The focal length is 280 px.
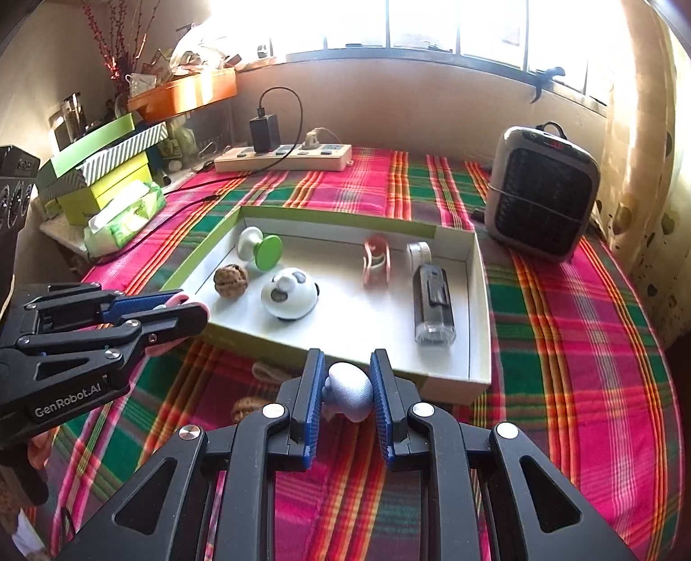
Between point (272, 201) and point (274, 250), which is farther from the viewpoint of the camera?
point (272, 201)

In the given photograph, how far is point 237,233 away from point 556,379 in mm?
327

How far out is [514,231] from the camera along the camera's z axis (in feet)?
0.817

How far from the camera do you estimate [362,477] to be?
0.126m

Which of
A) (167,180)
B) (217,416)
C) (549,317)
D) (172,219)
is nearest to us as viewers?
(217,416)

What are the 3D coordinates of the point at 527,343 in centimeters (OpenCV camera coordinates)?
(14.5, 4.9, 18.2)

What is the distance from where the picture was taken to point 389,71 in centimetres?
43.3

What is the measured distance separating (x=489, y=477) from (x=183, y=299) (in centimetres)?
17.4

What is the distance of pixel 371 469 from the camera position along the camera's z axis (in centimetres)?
13.0

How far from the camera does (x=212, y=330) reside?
170 mm

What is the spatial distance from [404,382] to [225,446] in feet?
0.210

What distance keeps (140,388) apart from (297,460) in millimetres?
179

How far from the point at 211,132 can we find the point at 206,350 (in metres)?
0.579

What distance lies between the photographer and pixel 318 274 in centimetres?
24.3

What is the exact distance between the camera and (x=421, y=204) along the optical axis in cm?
32.9

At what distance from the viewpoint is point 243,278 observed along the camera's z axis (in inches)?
8.49

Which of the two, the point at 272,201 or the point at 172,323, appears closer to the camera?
the point at 172,323

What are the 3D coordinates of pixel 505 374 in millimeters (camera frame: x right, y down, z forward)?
(115, 67, 166)

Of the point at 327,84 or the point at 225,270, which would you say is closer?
the point at 225,270

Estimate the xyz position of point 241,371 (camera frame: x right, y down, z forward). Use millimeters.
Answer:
(-73, 63, 176)

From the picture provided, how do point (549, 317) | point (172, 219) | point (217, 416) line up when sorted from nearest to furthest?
point (217, 416)
point (549, 317)
point (172, 219)

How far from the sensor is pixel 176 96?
15.20 inches
